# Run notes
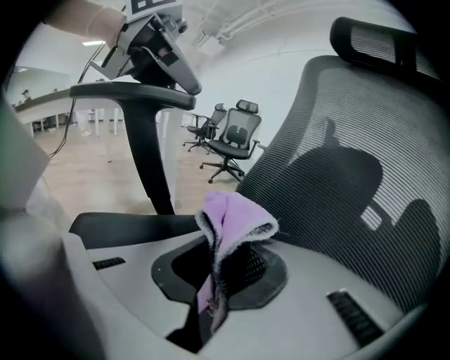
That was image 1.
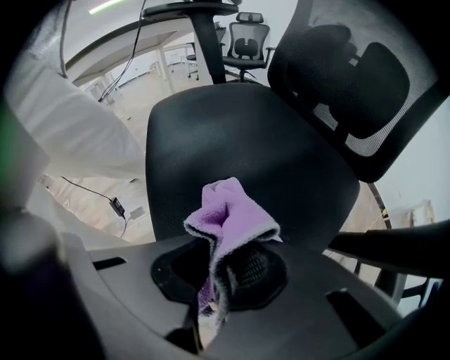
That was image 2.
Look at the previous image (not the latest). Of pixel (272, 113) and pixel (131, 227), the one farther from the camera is pixel (272, 113).
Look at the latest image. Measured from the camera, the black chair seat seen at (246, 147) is 18.5 cm away.
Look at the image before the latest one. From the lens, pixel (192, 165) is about 155.2 cm away.
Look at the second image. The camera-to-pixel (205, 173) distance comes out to 16.4 cm.
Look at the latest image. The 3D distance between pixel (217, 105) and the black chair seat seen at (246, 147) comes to 14.7 cm.
